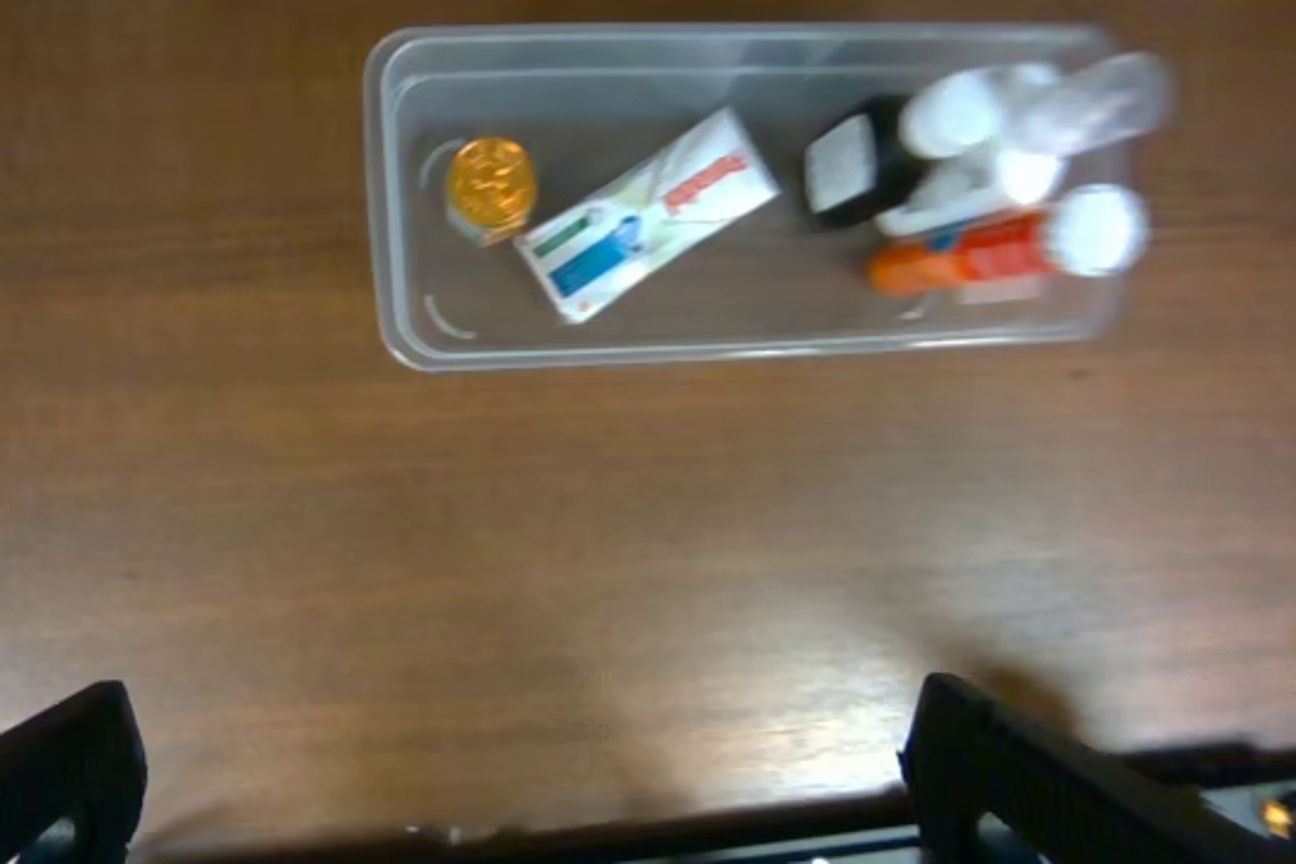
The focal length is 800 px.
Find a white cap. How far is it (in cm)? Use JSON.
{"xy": [1095, 231], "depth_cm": 29.9}
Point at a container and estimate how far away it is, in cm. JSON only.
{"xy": [592, 92], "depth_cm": 33.8}
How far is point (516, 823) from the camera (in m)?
0.441
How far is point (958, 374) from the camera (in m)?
0.448
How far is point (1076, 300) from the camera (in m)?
0.443
